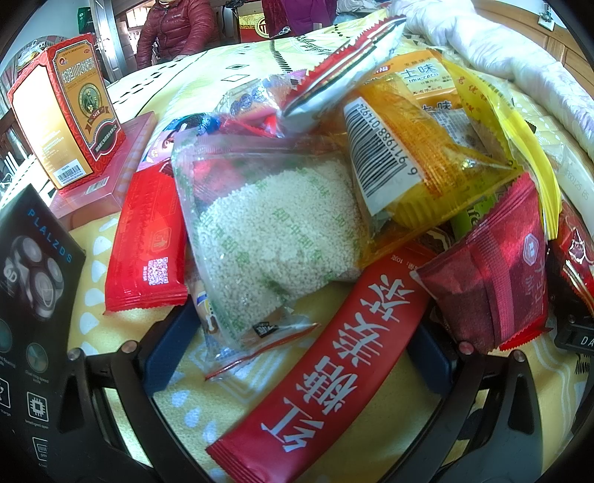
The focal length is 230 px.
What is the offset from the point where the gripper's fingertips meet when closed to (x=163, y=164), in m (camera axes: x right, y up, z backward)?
(-0.090, 0.085, -0.004)

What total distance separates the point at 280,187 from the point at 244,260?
0.033 metres

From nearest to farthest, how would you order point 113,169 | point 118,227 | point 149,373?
point 149,373 → point 118,227 → point 113,169

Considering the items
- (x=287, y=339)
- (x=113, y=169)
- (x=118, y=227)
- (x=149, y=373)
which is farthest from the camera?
(x=113, y=169)

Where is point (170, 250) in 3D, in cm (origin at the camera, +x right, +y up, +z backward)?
(-5.7, -0.6, -9.5)

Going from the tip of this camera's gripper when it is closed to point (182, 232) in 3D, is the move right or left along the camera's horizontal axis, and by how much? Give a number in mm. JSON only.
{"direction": "left", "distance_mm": 54}

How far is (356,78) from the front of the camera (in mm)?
78

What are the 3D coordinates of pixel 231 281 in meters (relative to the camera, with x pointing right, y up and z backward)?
(-0.019, -0.014, -0.069)

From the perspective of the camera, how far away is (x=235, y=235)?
7.3 centimetres

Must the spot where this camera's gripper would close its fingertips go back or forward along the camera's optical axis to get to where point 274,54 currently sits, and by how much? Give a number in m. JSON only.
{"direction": "forward", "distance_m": 0.292}

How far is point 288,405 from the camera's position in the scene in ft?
0.196

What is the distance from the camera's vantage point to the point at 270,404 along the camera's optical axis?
6.1cm

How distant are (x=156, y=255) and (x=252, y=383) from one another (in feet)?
0.235

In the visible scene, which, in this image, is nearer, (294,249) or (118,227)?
(294,249)

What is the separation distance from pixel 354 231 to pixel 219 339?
67 millimetres

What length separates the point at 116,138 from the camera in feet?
0.551

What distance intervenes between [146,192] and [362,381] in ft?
0.487

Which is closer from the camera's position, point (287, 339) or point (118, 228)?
point (287, 339)

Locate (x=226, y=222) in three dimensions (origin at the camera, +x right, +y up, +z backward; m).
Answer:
(-0.023, 0.005, -0.075)

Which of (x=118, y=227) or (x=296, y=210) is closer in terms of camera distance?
(x=296, y=210)

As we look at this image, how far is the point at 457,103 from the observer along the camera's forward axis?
0.309ft

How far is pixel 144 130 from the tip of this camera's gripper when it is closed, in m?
0.241

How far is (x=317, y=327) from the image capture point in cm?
8.8

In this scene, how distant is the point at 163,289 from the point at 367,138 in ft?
0.346

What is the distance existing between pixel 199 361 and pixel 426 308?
9.4 cm

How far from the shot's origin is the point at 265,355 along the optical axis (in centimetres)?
8.1

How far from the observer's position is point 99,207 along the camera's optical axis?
12.8 cm
